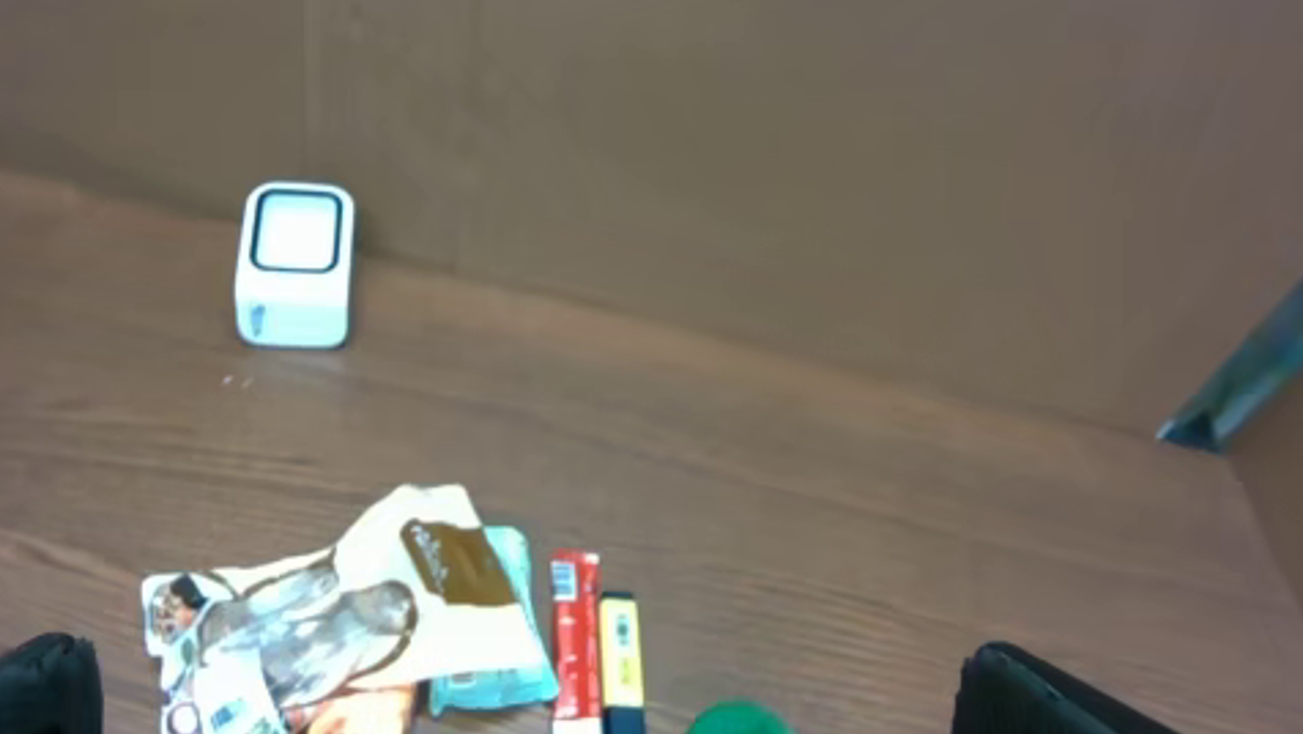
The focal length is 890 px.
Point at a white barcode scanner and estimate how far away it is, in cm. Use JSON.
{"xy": [297, 242], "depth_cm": 74.2}
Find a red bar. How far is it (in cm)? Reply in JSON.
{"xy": [576, 571], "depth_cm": 61.8}
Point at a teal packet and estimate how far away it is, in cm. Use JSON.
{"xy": [502, 688], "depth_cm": 53.9}
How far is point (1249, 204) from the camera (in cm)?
64.0
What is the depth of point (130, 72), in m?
0.802
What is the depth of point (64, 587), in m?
0.571
